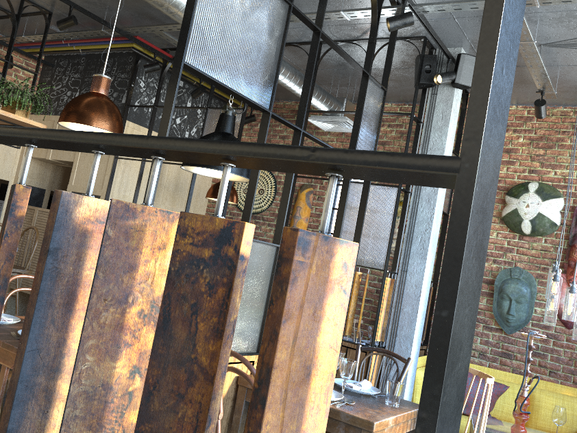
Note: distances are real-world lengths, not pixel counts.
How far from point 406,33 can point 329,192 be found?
15.8ft

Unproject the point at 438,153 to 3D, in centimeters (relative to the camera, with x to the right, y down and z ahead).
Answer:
(120, -51, 496)

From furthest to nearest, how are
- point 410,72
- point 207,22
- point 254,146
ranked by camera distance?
point 410,72 → point 207,22 → point 254,146

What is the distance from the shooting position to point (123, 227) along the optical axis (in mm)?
472

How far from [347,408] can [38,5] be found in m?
4.85

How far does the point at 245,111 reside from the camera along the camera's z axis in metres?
5.69

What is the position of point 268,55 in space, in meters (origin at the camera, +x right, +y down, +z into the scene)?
(-0.10, -0.82, 3.05)

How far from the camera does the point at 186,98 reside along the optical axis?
735 centimetres

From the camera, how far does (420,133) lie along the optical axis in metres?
5.06

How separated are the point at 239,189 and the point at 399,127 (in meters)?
2.15

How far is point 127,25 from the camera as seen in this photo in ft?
19.0

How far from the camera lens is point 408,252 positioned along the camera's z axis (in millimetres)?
4955

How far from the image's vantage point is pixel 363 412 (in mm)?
2932

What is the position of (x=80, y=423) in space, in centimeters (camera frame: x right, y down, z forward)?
(-16, 16, 46)

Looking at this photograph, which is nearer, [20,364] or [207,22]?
[20,364]

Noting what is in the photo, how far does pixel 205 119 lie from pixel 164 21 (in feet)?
3.32

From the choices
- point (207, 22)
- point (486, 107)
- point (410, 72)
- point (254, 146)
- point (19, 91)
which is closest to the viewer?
point (486, 107)

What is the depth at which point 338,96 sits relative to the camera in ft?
23.0

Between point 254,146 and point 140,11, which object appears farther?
point 140,11

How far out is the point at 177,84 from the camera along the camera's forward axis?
2479 millimetres

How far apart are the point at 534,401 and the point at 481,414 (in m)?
0.54

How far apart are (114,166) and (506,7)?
21.1 feet

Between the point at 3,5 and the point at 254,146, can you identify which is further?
the point at 3,5
